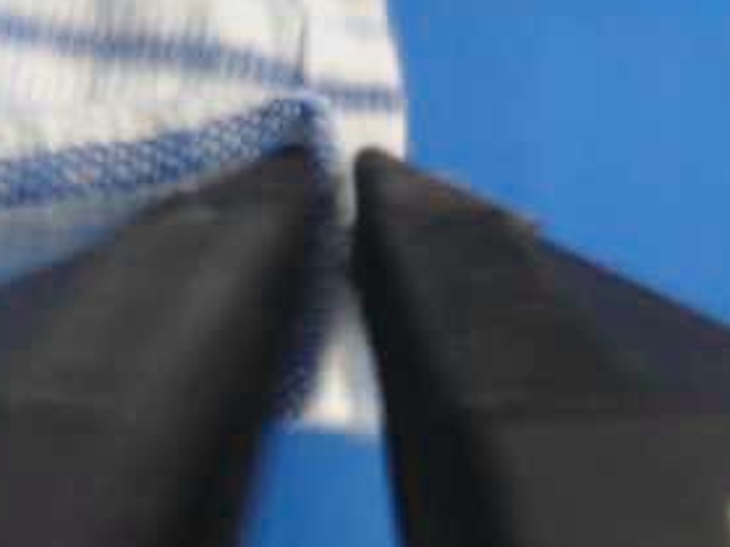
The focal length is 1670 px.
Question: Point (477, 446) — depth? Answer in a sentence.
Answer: The distance between the lens and point (477, 446) is 0.095 m.

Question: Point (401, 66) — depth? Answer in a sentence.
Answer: The distance between the lens and point (401, 66) is 0.264 m.

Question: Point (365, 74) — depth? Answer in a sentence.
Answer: The distance between the lens and point (365, 74) is 0.252 m.

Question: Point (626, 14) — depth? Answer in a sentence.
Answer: The distance between the lens and point (626, 14) is 0.290 m.

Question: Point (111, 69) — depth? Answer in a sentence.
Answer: The distance between the lens and point (111, 69) is 0.236 m.

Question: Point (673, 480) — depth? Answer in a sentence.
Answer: The distance between the lens and point (673, 480) is 0.091 m.

